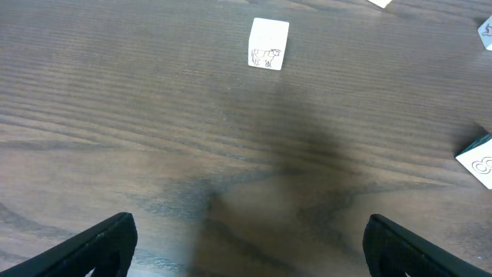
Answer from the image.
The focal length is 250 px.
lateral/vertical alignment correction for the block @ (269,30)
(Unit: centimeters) Right by 1.9 centimetres / up by 6.2 centimetres
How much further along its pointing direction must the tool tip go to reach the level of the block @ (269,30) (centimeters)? Approx. 15.7 centimetres
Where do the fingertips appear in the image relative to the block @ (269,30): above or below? Below
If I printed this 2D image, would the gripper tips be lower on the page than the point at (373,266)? No
